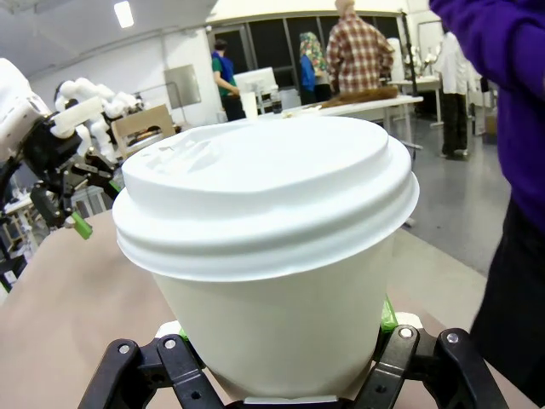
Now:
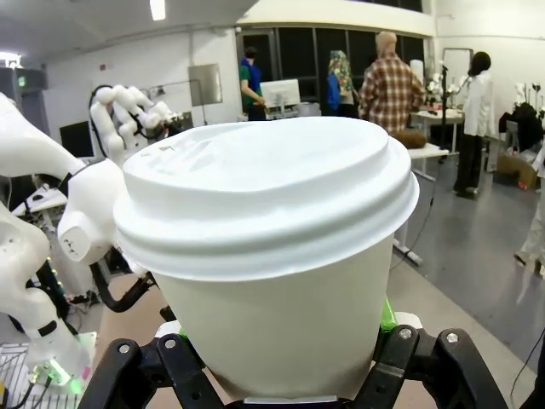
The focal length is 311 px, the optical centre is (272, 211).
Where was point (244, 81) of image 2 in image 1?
[216, 73]
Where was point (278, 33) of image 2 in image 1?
[249, 28]
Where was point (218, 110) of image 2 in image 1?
[197, 109]
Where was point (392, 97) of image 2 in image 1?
[358, 57]
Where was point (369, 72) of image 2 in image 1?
[331, 35]
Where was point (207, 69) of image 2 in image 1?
[182, 71]
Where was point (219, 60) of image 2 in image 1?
[193, 61]
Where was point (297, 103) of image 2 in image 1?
[274, 91]
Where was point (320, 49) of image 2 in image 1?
[293, 39]
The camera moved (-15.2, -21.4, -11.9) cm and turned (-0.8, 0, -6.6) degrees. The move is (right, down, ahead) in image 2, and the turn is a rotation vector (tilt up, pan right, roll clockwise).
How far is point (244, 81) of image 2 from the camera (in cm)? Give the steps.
In image 1: (216, 73)
Lens distortion: too large to triangulate
Depth by eye ≈ 392.3 cm
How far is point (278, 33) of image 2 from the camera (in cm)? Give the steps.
In image 1: (249, 28)
Lens distortion: too large to triangulate
Depth by eye ≈ 532.3 cm
